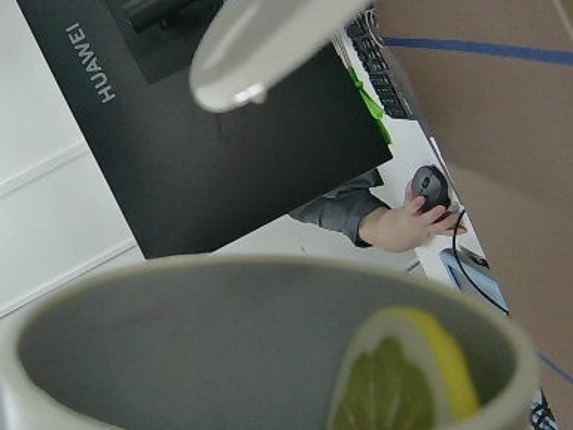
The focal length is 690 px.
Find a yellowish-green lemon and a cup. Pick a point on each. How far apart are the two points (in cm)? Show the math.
Yellowish-green lemon: pixel (404, 381), depth ≈ 13.0 cm
Cup: pixel (168, 381), depth ≈ 15.5 cm
Offset across the image ≈ 4.6 cm
Depth offset = 15.5 − 13.0 = 2.5 cm
Total distance = √(offset across the image² + depth offset²) = √(4.6² + 2.5²) = 5.2 cm
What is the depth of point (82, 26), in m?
0.837
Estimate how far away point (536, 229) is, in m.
0.618
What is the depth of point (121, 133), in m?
0.815
